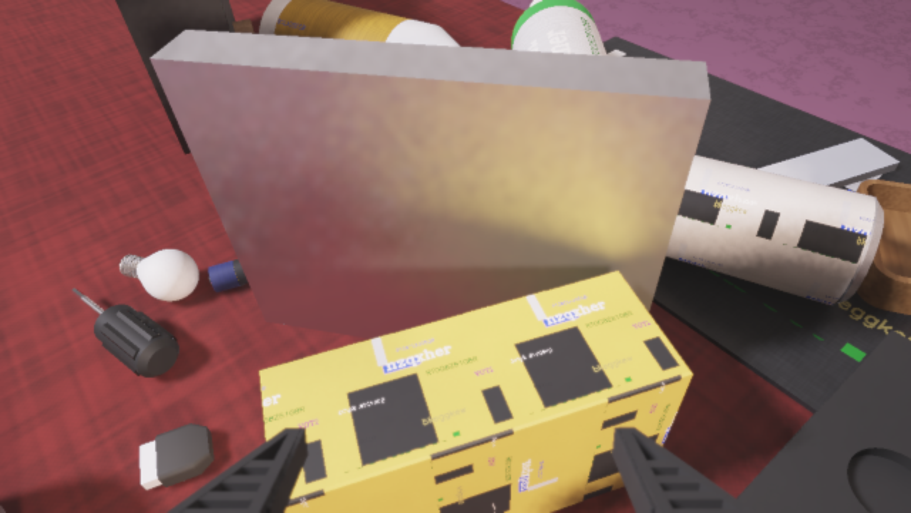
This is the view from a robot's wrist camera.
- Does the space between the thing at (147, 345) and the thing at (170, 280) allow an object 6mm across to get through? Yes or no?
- yes
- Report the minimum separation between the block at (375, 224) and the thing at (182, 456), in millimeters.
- 63mm
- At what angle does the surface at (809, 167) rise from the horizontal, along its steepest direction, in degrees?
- 0°
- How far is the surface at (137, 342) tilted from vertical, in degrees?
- 83°
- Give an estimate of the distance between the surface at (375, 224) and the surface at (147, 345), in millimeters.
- 125mm
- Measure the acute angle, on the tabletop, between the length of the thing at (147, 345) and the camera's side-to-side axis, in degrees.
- 36°
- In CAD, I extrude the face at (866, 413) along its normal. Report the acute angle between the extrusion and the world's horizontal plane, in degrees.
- 90°
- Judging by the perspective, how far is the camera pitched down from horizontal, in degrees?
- 45°
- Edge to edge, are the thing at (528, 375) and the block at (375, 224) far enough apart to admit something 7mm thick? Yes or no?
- no
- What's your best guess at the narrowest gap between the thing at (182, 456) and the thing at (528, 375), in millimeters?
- 41mm
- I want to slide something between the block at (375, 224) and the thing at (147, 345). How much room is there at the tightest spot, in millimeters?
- 40mm
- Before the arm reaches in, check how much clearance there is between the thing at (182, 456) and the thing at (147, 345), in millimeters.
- 33mm
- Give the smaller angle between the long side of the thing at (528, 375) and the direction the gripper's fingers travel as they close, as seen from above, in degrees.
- 18°
